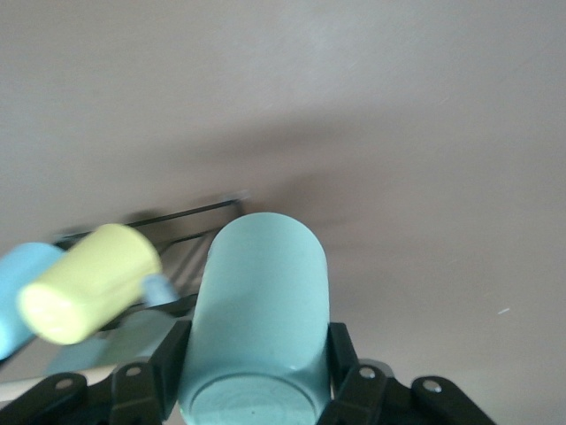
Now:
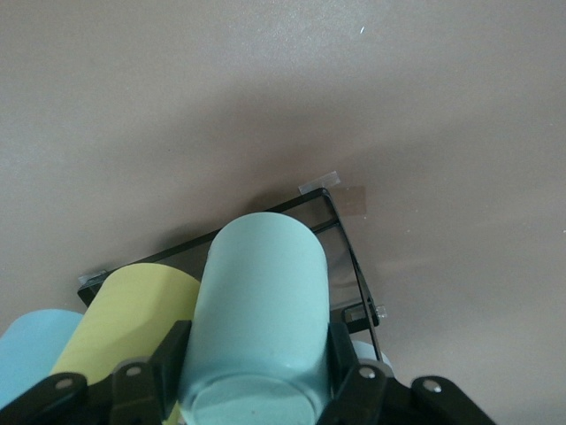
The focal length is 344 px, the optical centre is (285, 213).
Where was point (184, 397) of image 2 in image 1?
moved
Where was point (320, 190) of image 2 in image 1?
[234, 201]
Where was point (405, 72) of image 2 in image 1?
[295, 135]
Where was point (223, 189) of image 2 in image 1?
[170, 189]
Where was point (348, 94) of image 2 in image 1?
[258, 142]
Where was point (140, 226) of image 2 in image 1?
[108, 205]
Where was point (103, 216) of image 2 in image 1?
[84, 194]
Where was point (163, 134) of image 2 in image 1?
[135, 146]
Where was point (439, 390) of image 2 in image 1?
on the gripper
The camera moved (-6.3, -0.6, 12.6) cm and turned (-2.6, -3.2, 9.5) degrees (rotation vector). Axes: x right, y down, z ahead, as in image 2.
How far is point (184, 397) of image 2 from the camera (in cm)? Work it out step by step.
Match in image 1: it moved, so can't triangulate
Estimated depth ~ 12.1 cm
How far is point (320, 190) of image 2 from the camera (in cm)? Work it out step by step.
Match in image 1: (234, 201)
Lens distortion: small
Corrected for the turn = (234, 201) rotated by (2.6, 3.2, -9.5) degrees = (251, 193)
Shift in x = 251 - 320 = -69 px
Pixels from centre = 251 - 285 = -34 px
Depth = (focal length * move right - pixels from centre * move ahead) / shift = (344 * (-6.3) - (-34) * 12.6) / (-69) = (-2167.2 - (-428.4)) / (-69) = -1738.8 / (-69) = 25.2 cm
